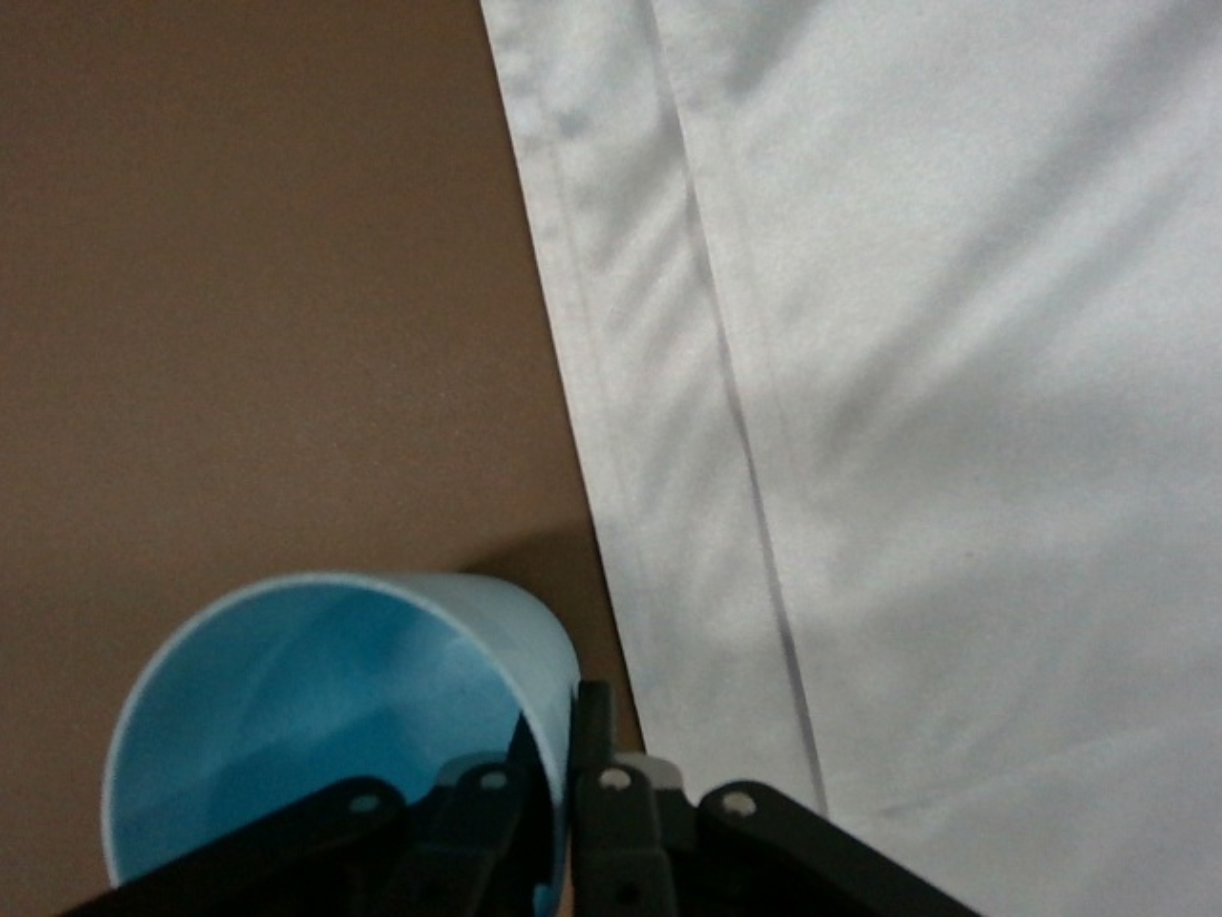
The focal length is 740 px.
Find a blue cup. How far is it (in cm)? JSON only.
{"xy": [316, 679], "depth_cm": 17.5}
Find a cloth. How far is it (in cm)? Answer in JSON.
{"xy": [881, 266], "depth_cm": 18.8}
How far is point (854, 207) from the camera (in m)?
0.19
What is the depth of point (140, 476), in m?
0.20
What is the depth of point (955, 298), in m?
0.19
